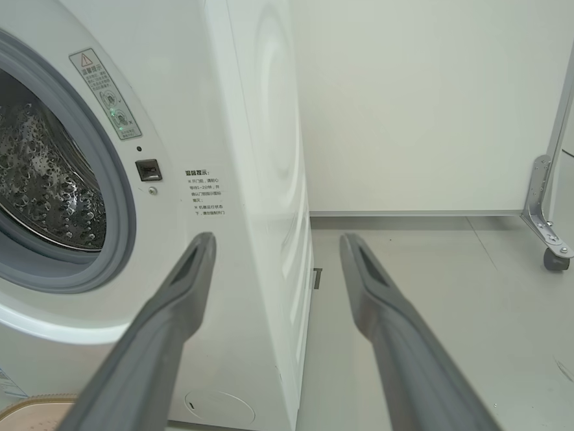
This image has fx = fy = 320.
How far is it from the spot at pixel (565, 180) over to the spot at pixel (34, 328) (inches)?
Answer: 64.1
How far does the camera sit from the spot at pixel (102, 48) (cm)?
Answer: 25.4
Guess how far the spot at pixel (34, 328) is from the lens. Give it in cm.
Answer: 44.6
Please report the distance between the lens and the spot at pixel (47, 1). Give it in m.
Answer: 0.244
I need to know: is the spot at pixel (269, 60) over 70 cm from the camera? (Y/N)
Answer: N
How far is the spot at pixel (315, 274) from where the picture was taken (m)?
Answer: 0.905
